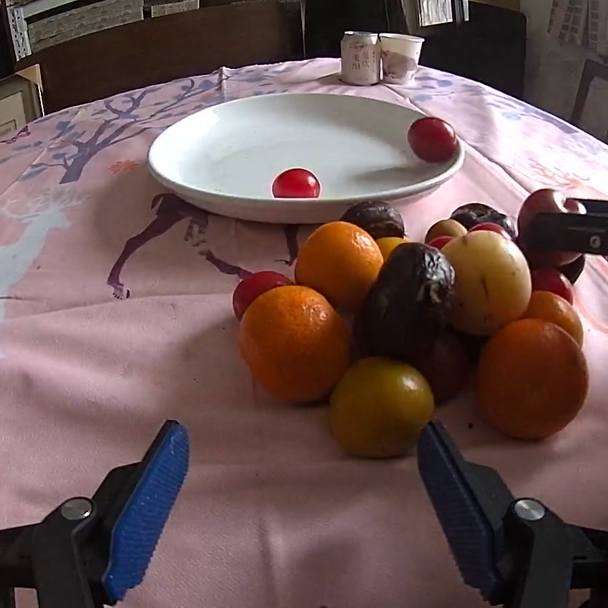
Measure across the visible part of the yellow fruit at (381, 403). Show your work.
True size ≈ 3.6 cm
Edge pixels: (351, 454), (406, 364)
Apparent size = √((406 - 351)² + (454 - 364)²) = 105 px
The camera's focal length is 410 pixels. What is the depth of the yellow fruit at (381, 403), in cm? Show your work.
Depth = focal length · true size / apparent size = 410 · 3.6 / 105 = 14.1 cm
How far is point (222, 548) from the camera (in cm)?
11.8
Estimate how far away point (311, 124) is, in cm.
39.4
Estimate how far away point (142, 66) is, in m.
1.052
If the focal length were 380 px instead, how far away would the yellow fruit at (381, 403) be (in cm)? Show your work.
Depth = focal length · true size / apparent size = 380 · 3.6 / 105 = 13.0 cm
